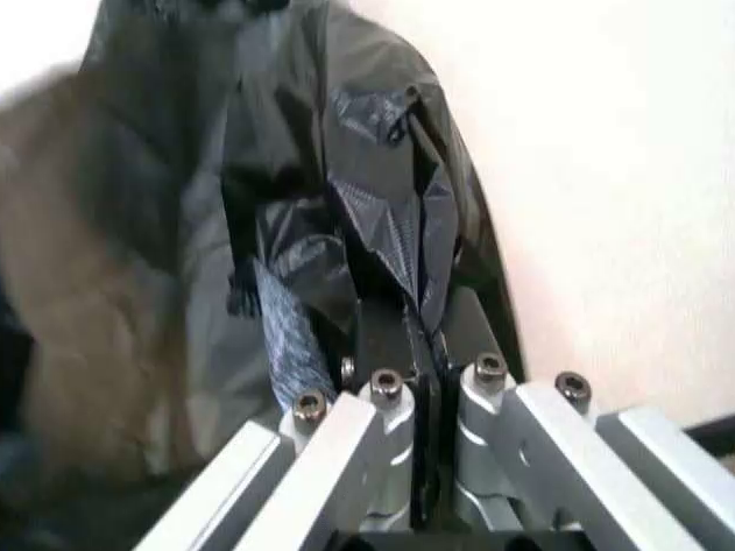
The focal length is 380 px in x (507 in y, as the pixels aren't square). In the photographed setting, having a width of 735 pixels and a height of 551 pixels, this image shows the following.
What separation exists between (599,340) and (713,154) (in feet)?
0.65

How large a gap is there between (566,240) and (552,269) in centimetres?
3.2

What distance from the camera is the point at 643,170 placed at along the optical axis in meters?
0.41

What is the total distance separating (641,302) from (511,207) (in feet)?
0.64

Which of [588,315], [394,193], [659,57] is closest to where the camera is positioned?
[394,193]

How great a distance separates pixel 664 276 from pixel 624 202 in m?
0.10

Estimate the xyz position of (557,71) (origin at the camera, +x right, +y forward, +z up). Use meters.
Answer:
(0.190, 0.379, 0.154)

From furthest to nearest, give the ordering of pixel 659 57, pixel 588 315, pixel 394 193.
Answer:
pixel 588 315 → pixel 659 57 → pixel 394 193

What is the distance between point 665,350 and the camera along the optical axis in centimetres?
49.5

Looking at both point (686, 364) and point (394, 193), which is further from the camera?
point (686, 364)

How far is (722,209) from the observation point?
41.7 centimetres

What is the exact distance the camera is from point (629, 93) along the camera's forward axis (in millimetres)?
380

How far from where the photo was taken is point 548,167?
1.370ft

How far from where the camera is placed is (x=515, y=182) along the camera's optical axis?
0.43 metres

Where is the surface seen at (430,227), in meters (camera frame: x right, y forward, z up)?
(0.019, 0.114, 0.011)

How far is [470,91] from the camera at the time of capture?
39.5cm

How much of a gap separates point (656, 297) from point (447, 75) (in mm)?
336

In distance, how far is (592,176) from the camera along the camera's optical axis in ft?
1.37

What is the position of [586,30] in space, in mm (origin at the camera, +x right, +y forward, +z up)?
(210, 362, 176)

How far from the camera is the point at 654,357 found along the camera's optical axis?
1.643 ft

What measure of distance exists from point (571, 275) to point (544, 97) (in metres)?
0.17

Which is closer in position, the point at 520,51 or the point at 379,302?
the point at 379,302
